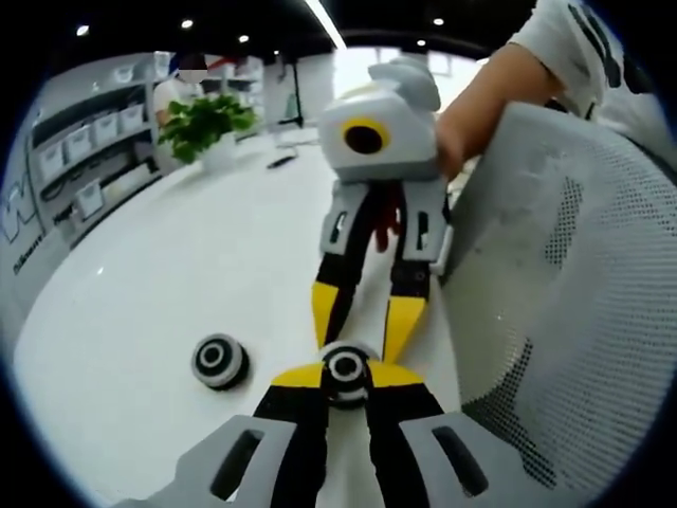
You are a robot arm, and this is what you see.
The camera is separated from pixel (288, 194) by 15.3 in.
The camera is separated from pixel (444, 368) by 5.2 in.
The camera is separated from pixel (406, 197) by 5.6 in.
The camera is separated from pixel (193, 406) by 4.2 in.
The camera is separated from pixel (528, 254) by 5.5 in.
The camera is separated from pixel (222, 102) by 20.8 in.
